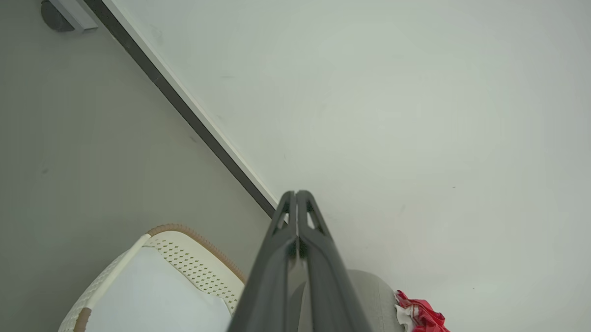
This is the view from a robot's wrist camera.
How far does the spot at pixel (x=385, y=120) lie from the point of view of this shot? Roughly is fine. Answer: 646 millimeters
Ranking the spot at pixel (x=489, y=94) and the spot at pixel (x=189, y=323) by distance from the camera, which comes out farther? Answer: The spot at pixel (x=489, y=94)
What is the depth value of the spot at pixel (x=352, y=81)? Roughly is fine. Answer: 608 millimeters
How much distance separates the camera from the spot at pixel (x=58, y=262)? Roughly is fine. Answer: 351 millimeters
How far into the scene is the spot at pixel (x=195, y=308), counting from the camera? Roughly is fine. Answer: 464 millimeters
